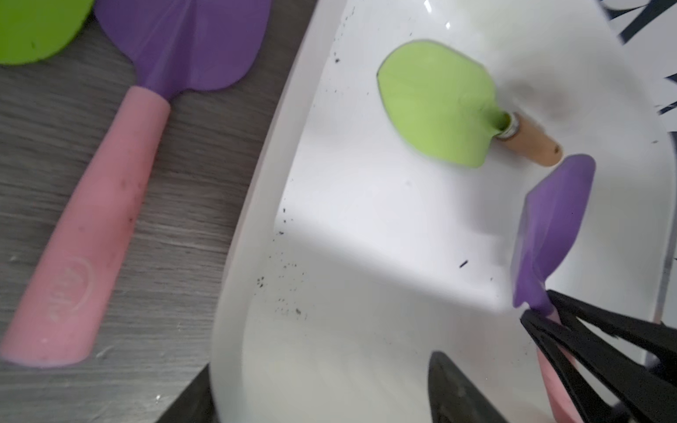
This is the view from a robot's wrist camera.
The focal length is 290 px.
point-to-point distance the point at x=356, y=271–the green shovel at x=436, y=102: 121 mm.
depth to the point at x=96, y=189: 107 mm.
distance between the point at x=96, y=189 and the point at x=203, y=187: 46 mm.
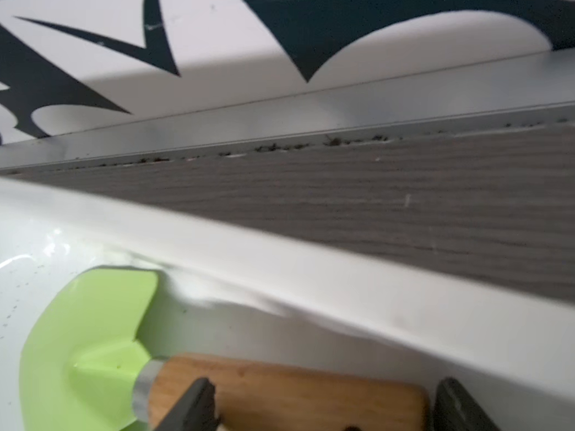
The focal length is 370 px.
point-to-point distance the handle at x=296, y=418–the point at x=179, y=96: 168 mm.
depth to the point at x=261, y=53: 160 mm.
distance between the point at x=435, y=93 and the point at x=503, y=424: 105 mm.
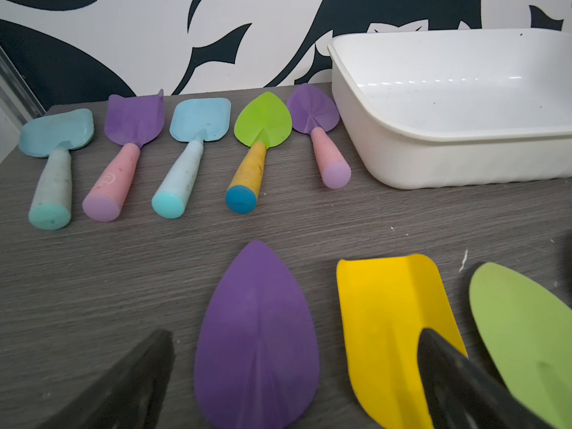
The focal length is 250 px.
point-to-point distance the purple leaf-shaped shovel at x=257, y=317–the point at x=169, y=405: 61 mm.
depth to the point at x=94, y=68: 367 mm.
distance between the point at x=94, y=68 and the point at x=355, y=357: 480 mm.
